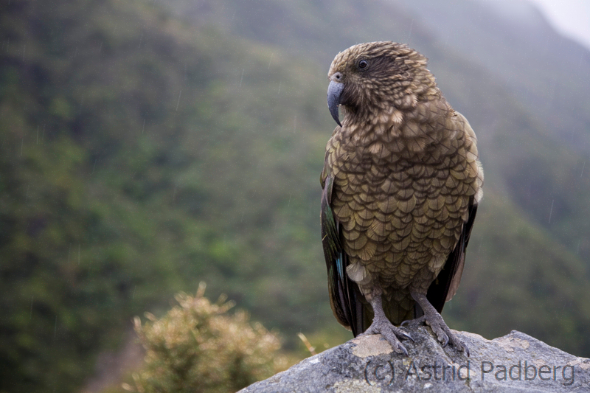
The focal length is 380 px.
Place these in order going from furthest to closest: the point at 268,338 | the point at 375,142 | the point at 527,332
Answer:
the point at 527,332, the point at 268,338, the point at 375,142

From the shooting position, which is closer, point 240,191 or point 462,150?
point 462,150

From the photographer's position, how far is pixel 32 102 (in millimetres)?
16953

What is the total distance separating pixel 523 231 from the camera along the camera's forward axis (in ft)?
49.8

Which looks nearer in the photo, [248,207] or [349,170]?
[349,170]

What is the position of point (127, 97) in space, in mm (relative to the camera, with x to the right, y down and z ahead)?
(-8137, -4793, 18500)

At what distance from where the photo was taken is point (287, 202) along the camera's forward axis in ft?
52.6

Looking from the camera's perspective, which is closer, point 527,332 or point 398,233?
point 398,233

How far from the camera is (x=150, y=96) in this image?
19016mm

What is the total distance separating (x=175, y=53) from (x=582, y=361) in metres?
21.2

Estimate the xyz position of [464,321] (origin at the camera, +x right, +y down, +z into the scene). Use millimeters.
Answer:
(6049, 4481, 13633)

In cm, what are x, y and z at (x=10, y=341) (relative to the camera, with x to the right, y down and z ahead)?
(-907, 461, 1217)

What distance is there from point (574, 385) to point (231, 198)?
14700mm

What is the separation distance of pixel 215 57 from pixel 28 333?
1522 centimetres

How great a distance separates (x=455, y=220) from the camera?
2936 mm

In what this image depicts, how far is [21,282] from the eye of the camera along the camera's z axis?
43.2 feet

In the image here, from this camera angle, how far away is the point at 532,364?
9.75 ft

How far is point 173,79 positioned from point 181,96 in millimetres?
1168

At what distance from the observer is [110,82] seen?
730 inches

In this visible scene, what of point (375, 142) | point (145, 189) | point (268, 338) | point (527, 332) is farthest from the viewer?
point (145, 189)

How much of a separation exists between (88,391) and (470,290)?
538 inches

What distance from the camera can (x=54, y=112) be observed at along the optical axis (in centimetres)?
1714

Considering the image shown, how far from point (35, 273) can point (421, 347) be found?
1475cm
